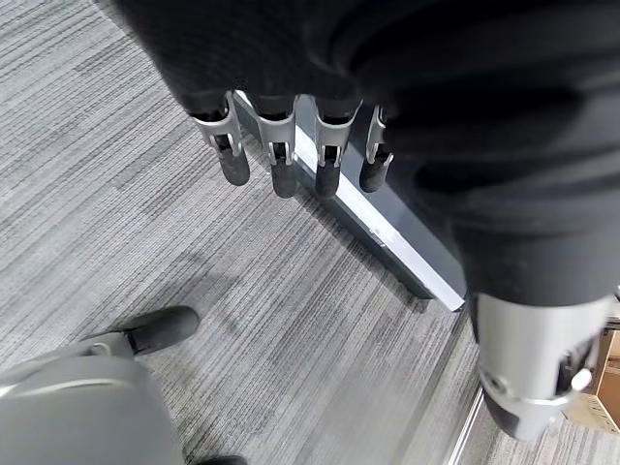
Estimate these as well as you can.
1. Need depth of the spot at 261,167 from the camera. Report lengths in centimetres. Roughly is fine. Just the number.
61
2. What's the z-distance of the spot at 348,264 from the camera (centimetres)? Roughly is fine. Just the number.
66
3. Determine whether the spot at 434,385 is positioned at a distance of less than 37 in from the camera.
Yes.
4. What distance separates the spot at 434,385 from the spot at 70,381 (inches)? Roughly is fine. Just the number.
28
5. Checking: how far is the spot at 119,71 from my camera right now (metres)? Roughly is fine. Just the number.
0.53
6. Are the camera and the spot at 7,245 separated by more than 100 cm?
No.
